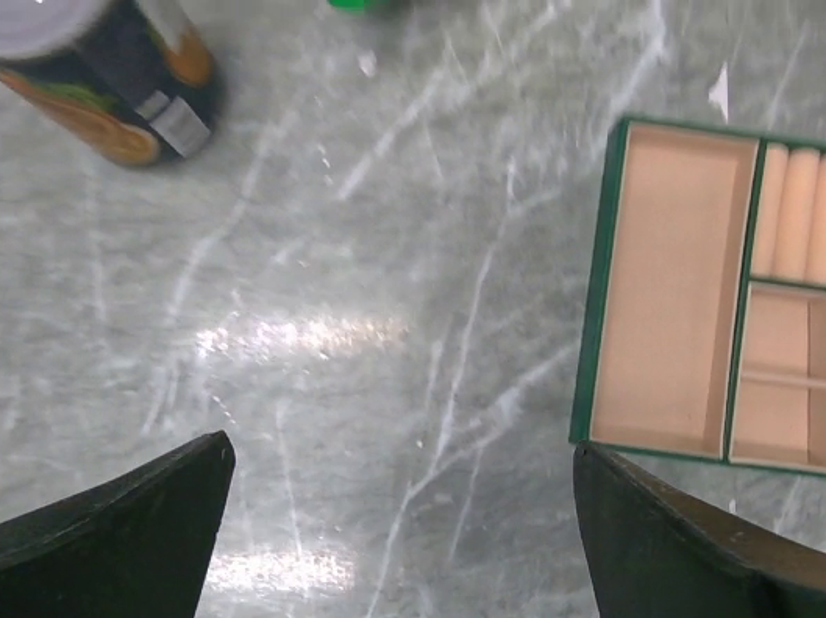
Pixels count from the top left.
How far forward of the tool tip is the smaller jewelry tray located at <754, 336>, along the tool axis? about 0.126 m
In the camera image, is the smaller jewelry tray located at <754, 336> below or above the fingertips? above
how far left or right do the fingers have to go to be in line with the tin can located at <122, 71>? left by 0.105 m
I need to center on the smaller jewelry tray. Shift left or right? right
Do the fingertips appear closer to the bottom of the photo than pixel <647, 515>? no
